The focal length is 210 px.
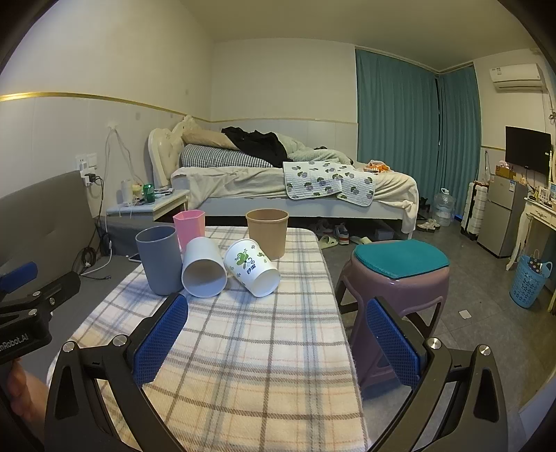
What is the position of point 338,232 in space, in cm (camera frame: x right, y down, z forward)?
(49.2, -0.6, 168.6)

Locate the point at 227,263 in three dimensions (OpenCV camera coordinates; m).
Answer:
(-0.082, 0.049, 0.341)

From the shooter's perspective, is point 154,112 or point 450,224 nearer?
point 154,112

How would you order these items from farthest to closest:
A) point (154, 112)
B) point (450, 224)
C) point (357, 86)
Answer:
point (357, 86), point (450, 224), point (154, 112)

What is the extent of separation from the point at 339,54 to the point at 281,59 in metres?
0.87

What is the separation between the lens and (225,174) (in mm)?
1474

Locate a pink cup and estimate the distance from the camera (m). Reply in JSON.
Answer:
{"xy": [189, 226], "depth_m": 0.395}

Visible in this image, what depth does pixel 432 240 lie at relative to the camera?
1747 millimetres

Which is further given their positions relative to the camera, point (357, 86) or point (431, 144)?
point (431, 144)

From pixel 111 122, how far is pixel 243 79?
217.6 centimetres

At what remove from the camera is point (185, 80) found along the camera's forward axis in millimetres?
1719

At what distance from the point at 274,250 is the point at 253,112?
108.69 inches

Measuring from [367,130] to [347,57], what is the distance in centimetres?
121.1

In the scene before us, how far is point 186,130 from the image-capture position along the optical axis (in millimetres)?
1805

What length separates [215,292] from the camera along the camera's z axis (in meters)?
0.32

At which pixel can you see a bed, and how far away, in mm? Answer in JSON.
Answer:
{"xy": [295, 184], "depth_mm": 1445}

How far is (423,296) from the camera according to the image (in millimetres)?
427

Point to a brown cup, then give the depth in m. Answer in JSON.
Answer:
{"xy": [268, 231], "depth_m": 0.409}

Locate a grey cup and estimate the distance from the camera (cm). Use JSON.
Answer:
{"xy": [160, 259], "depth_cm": 28.4}

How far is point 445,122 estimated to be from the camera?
2.32m

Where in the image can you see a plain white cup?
(203, 266)

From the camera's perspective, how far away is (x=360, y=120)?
2.59 meters

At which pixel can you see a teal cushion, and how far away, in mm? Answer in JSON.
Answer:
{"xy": [400, 271], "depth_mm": 456}
